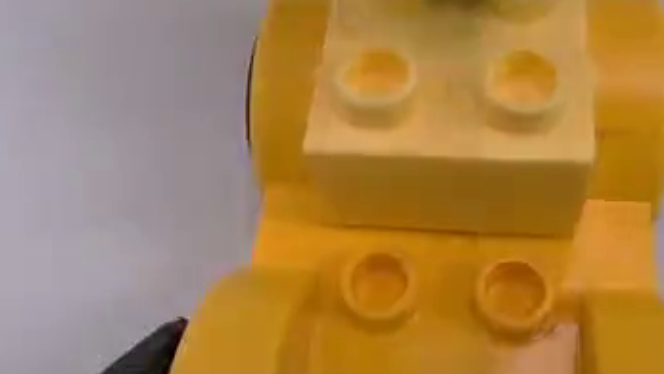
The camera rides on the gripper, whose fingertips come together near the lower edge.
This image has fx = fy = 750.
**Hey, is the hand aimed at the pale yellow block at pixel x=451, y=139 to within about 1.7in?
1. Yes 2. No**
1

